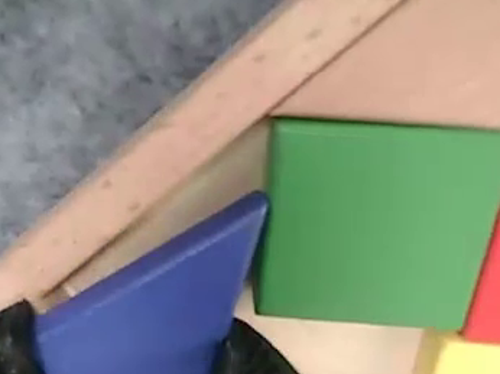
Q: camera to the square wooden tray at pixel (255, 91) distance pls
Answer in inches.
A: About 4.0 in.
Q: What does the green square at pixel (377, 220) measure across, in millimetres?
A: About 37 mm.
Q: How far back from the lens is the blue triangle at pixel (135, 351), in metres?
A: About 0.115 m.
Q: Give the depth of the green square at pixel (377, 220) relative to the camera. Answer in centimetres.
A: About 10.9 cm.
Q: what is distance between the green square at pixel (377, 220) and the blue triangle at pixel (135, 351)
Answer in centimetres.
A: About 4.7 cm.
